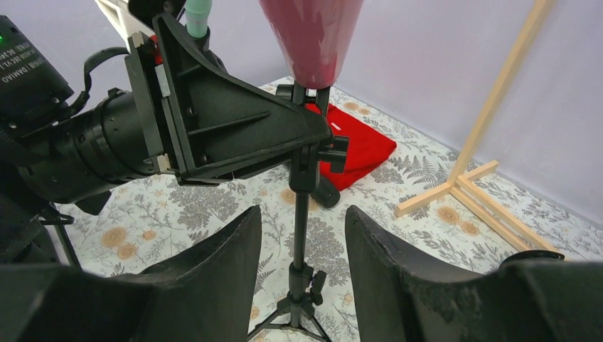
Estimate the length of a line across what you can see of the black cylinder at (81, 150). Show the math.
Physical size ≈ 5.2 cm
Edge pixels: (70, 119), (97, 193)
Size in the image = √((97 - 70)² + (193 - 119)²) = 79 px
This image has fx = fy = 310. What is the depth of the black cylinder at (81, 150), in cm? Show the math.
Distance from the camera = focal length × physical size / size in the image = 310 × 5.2 / 79 = 20.4 cm
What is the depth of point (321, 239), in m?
0.508
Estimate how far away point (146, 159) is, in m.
0.181
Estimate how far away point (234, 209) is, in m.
0.550
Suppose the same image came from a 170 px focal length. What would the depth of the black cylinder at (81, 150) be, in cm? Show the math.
Distance from the camera = focal length × physical size / size in the image = 170 × 5.2 / 79 = 11.2 cm
